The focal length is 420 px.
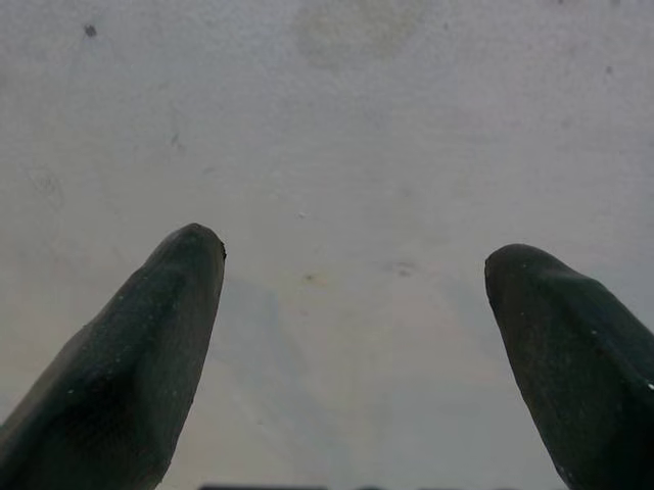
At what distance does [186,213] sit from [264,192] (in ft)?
0.226

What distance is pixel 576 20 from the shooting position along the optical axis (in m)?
0.195

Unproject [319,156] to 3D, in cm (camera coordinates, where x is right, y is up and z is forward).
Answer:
(-0.3, 5.2, 26.3)

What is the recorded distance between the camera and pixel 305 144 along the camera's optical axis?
0.855 feet

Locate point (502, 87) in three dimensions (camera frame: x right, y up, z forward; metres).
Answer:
(0.094, 0.080, 0.217)

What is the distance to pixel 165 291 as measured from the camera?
0.071m

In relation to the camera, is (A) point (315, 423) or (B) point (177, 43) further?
(A) point (315, 423)

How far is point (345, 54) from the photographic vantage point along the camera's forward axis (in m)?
0.226

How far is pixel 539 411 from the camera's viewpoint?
0.079 m

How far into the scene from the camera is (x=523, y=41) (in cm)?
20.4

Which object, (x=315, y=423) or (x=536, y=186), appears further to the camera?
(x=315, y=423)

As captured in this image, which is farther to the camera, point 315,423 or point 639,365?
point 315,423

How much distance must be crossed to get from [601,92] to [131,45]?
26.3cm

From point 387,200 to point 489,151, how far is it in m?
0.068

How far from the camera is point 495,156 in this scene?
23.8cm

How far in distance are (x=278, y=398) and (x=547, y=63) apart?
0.375m

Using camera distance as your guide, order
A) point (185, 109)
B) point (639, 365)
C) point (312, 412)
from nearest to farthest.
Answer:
point (639, 365) < point (185, 109) < point (312, 412)

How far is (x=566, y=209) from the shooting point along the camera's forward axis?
0.245 meters

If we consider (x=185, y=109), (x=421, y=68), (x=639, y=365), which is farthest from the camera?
(x=185, y=109)

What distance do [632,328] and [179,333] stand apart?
73 millimetres

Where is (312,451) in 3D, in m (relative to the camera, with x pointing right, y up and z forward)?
(-0.013, -0.244, 0.474)

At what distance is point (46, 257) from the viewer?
1.259ft

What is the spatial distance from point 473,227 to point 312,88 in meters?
0.133
